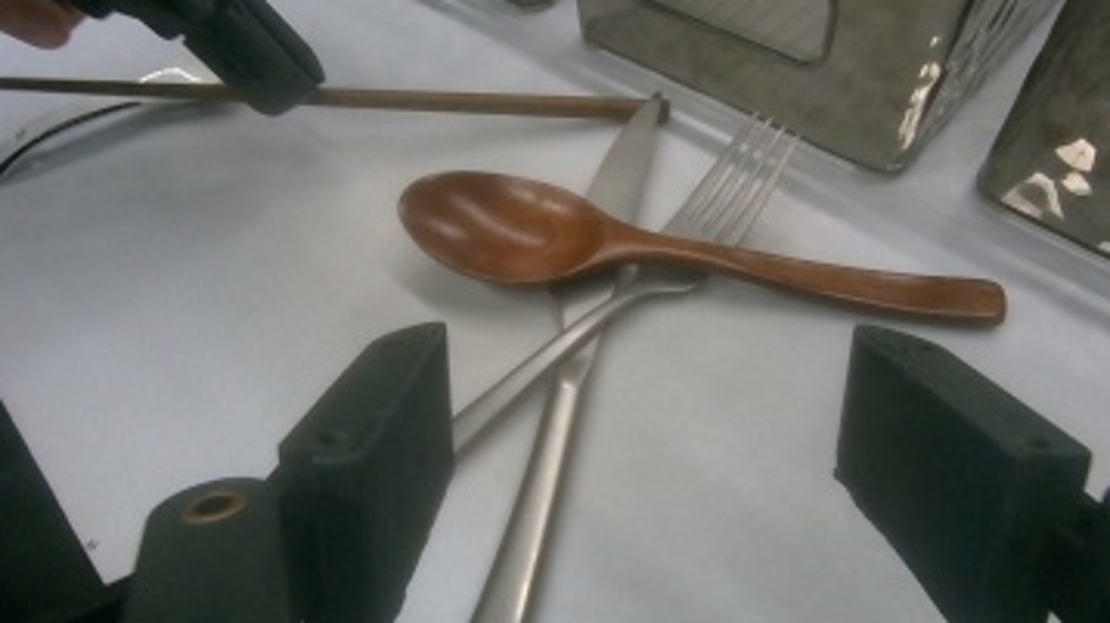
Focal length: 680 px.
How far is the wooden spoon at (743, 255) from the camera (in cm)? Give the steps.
Real span ≈ 18.1 cm
Edge pixels: (402, 217), (994, 283)
Apparent span = √((994 − 402)² + (283 − 217)²) = 596 px
Distance = focal length × real span ÷ apparent span = 680 × 18.1 ÷ 596 = 20.7 cm
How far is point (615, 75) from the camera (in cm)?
27.8
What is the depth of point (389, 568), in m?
0.07
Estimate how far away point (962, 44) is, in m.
0.20
